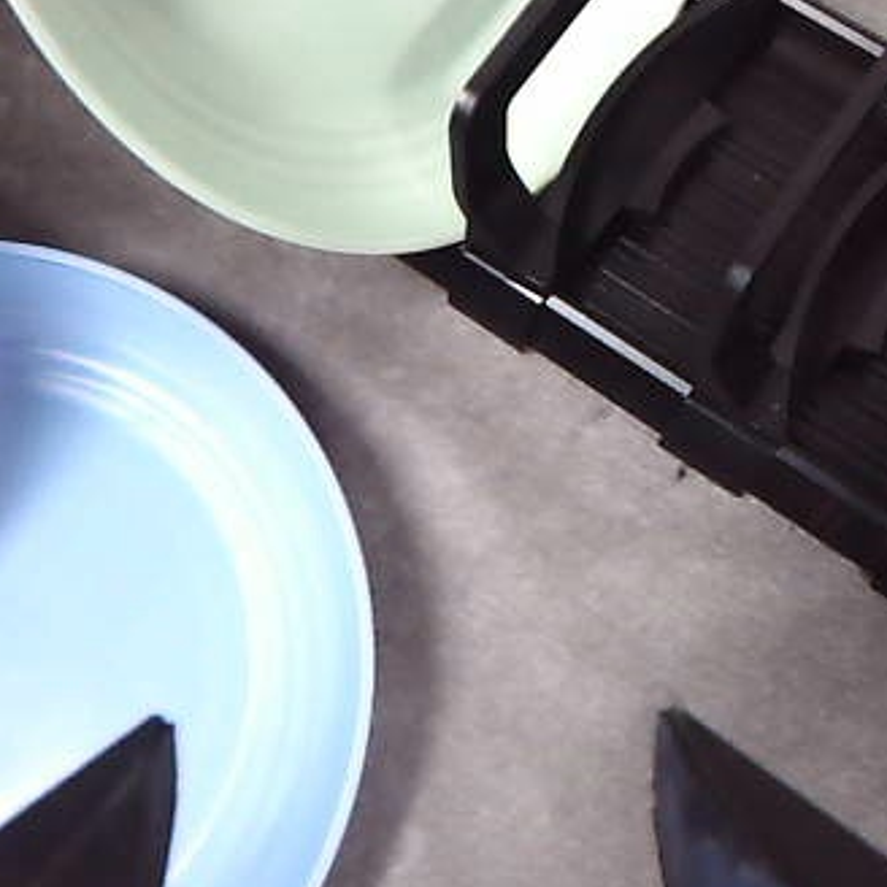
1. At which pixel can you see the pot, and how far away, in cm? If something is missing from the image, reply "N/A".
N/A
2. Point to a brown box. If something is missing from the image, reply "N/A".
N/A
3. Find the rack and give the pixel. If something is missing from the image, reply "N/A".
(874, 277)
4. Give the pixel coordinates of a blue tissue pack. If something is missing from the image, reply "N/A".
N/A
